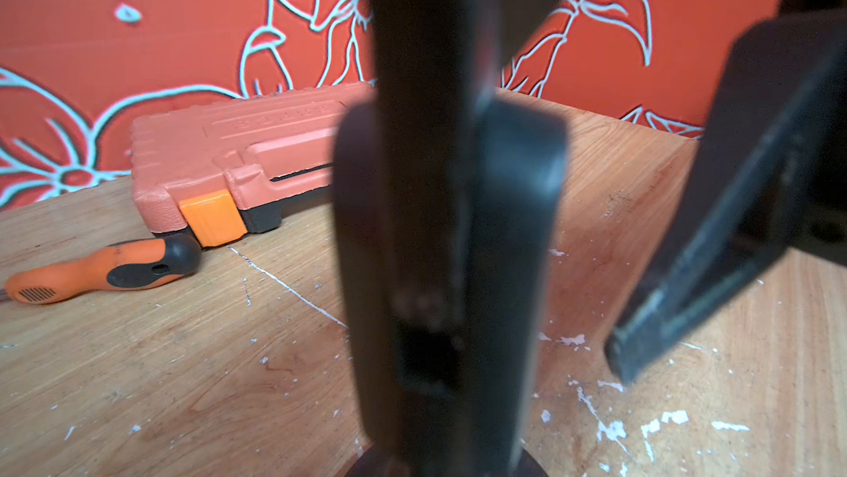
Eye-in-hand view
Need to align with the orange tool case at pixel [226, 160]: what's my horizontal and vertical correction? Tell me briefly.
Go 18.5 centimetres to the left and 4.3 centimetres up.
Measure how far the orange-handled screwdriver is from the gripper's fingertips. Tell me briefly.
Around 25.8 centimetres to the orange-handled screwdriver.
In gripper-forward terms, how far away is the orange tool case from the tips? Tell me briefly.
21.3 centimetres along the approach axis.
